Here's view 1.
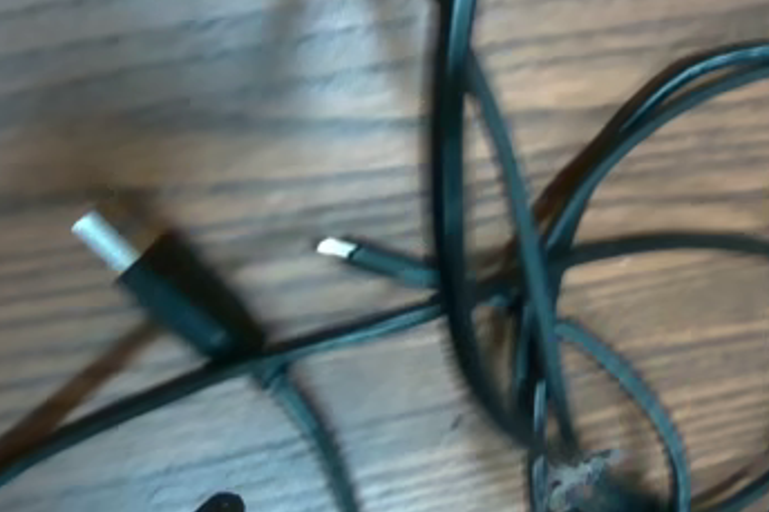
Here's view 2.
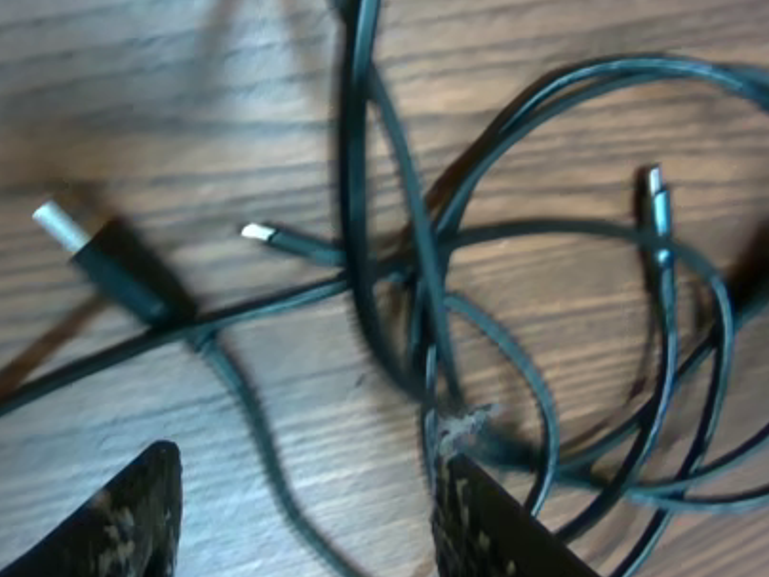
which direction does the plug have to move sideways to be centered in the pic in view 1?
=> right
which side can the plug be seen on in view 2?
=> left
